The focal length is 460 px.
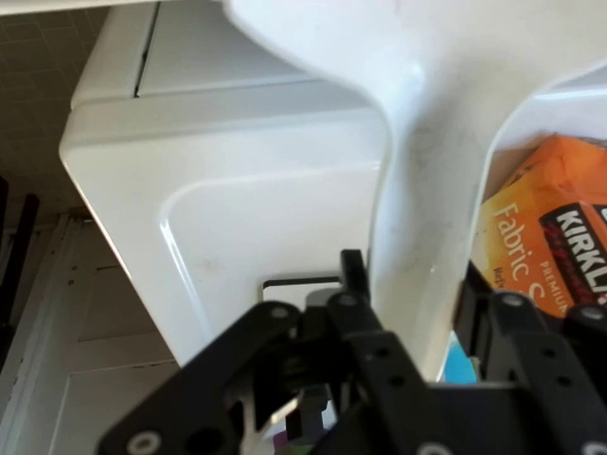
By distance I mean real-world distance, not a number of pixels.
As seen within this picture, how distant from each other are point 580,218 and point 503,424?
0.591ft

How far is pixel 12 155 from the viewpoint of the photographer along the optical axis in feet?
4.430

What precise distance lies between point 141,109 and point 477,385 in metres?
0.227

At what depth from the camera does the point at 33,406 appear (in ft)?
3.838

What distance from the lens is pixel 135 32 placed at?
31.8 centimetres

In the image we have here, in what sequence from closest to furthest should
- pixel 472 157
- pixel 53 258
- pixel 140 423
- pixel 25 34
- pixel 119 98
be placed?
1. pixel 140 423
2. pixel 472 157
3. pixel 119 98
4. pixel 25 34
5. pixel 53 258

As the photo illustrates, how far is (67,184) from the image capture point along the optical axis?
1.449m

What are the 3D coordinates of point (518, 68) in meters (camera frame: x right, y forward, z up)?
(0.063, 0.134, 0.047)

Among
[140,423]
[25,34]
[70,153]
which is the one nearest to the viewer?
[140,423]

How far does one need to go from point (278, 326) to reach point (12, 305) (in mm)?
1437

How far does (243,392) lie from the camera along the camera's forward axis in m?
0.097

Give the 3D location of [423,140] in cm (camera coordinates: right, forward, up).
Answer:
(3.8, 14.8, 2.8)

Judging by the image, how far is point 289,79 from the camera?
0.267m

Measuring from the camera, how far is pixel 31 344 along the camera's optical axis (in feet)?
4.074

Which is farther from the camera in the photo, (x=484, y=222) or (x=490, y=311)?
(x=484, y=222)

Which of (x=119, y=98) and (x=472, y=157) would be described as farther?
(x=119, y=98)

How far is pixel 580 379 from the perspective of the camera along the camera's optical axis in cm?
8.7

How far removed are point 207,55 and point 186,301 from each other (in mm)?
179

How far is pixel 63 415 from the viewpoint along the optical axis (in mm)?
1156

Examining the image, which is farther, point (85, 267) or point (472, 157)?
point (85, 267)

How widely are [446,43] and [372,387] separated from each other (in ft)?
0.336

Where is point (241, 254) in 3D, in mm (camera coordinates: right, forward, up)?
(-43, 325, -19)
